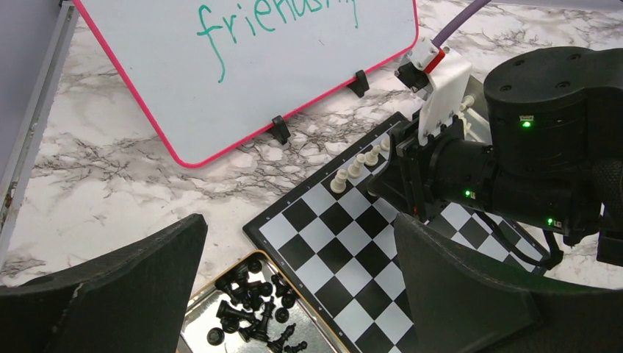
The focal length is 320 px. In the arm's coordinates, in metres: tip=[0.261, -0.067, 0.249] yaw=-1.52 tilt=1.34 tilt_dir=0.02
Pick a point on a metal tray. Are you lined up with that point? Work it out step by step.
Metal tray: pixel (312, 331)
Spot straight below the gripper: (279, 289)
Gap right in the picture ≈ 0.038 m
Gap up in the picture ≈ -0.043 m
Picture right, in the arm's axes = (cos(yaw), sin(yaw)) = (cos(-1.52), sin(-1.52)) = (0.051, -0.999)
Picture up, in the arm's axes = (-sin(yaw), cos(yaw)) = (0.999, 0.051)
Move = gap right × picture right + gap up × picture up = 0.038 × (0.051, -0.999) + (-0.043) × (0.999, 0.051) = (-0.041, -0.040) m
Goal = tip + move = (0.261, -0.067) + (-0.041, -0.040) = (0.220, -0.107) m
Length of the move = √((-0.041)² + (-0.040)²) = 0.057 m
Lined up (within 0.02 m)? 0.057 ≥ 0.02, so no
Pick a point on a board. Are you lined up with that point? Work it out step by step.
Board: pixel (225, 64)
Spot straight below the gripper: (279, 289)
Gap right in the picture ≈ -0.074 m
Gap up in the picture ≈ 0.232 m
Picture right, in the arm's axes = (cos(yaw), sin(yaw)) = (cos(-1.52), sin(-1.52)) = (0.051, -0.999)
Picture up, in the arm's axes = (-sin(yaw), cos(yaw)) = (0.999, 0.051)
Move = gap right × picture right + gap up × picture up = -0.074 × (0.051, -0.999) + 0.232 × (0.999, 0.051) = (0.228, 0.086) m
Goal = tip + move = (0.261, -0.067) + (0.228, 0.086) = (0.489, 0.019) m
Length of the move = √(0.228² + 0.086²) = 0.244 m
Lined up (within 0.02 m)? 0.244 ≥ 0.02, so no
